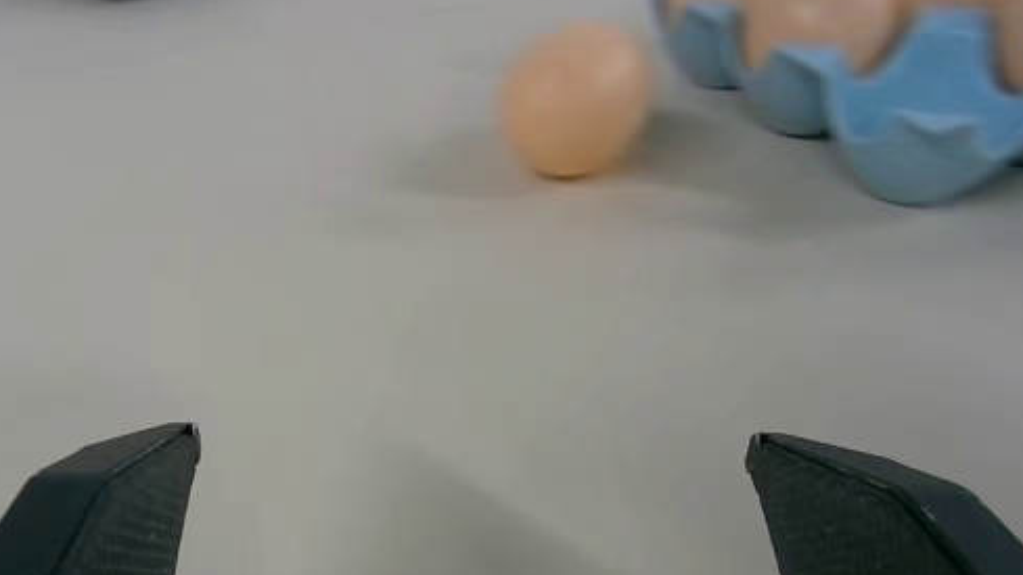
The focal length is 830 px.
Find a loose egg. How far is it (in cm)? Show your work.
Location: (576, 97)
Edges: (496, 100), (651, 100)
Apparent span = 651 - 496 = 155 px
Real span ≈ 4.3 cm
Distance from the camera = focal length · real span / apparent span = 830 · 4.3 / 155 = 23.0 cm
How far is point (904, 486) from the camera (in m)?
0.075
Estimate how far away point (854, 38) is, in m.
0.225
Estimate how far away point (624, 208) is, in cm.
22.4
